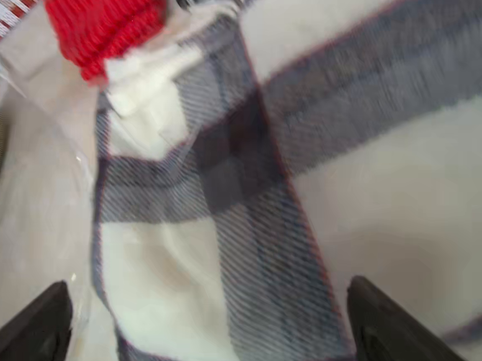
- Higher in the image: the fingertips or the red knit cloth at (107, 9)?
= the red knit cloth at (107, 9)
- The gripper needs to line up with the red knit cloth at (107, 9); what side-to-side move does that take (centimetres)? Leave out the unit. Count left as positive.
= 10.2
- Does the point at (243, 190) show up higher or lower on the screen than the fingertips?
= higher
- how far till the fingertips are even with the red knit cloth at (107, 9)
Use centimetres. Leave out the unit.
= 24.8
